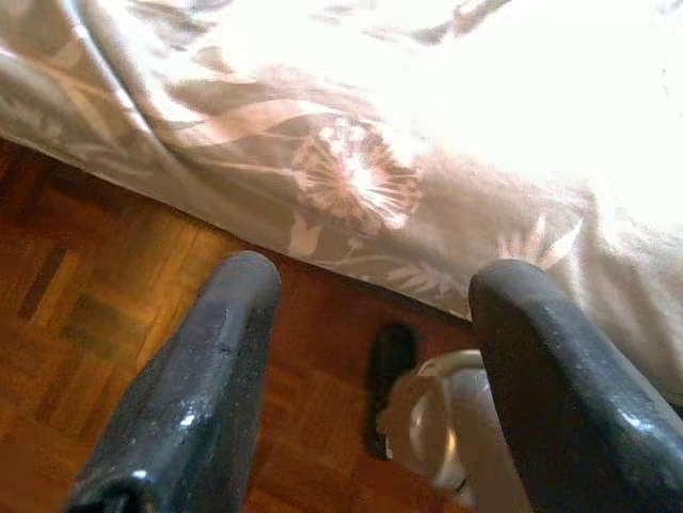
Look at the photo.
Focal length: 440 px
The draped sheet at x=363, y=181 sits 28.0 centimeters from the camera.
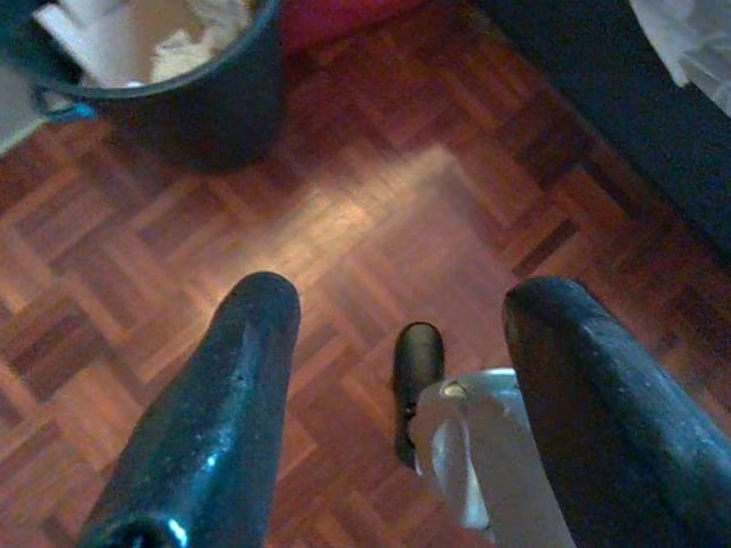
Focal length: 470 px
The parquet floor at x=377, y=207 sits 68.4 centimeters from the camera.
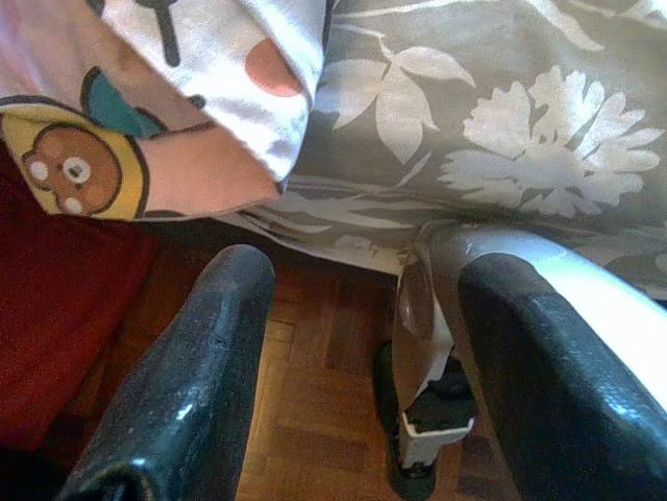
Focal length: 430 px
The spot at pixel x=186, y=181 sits 20.4 centimeters from the camera.
